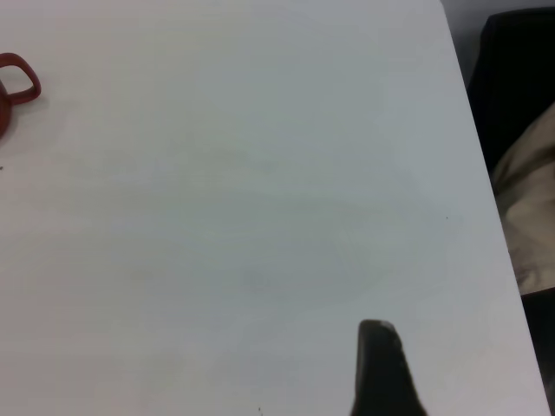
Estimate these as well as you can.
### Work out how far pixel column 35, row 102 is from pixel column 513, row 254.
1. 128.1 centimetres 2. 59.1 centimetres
2

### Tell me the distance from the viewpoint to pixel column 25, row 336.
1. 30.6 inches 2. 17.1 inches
2

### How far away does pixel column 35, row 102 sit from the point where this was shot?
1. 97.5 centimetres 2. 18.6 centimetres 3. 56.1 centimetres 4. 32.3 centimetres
3

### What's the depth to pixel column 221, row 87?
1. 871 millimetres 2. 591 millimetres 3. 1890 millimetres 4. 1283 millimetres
2

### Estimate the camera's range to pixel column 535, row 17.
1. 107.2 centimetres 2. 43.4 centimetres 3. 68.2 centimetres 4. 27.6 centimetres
3

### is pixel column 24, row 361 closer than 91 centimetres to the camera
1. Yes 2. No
1

